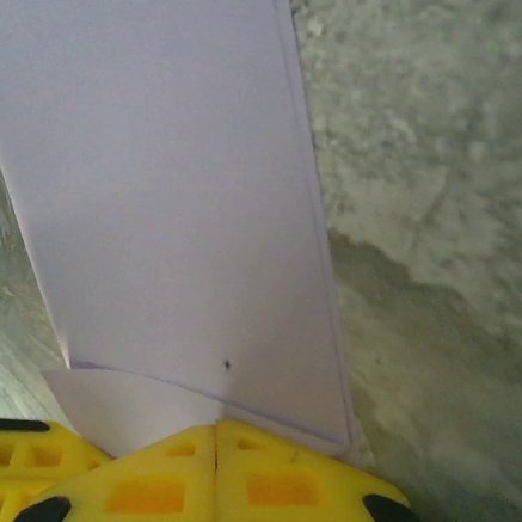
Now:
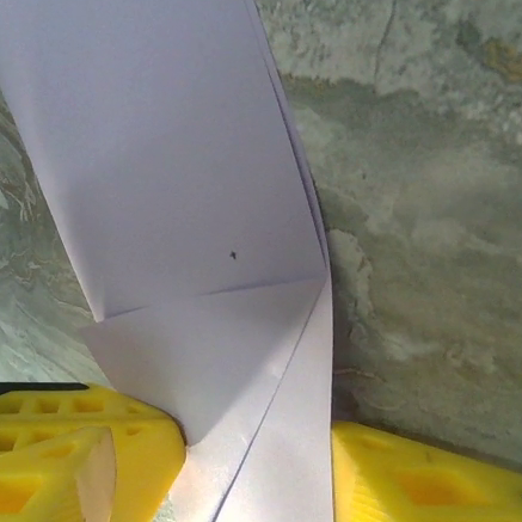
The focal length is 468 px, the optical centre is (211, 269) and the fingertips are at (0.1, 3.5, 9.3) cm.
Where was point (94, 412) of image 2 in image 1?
[50, 467]
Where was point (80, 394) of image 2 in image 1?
[39, 438]
